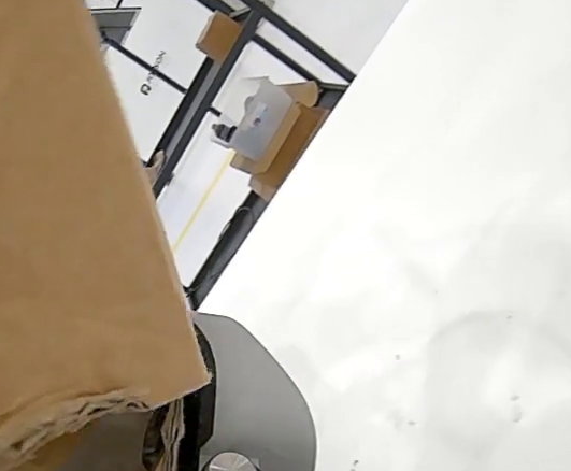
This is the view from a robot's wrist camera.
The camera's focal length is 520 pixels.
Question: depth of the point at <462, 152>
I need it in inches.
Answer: 13.8 in

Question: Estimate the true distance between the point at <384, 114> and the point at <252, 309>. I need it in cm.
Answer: 20.4 cm

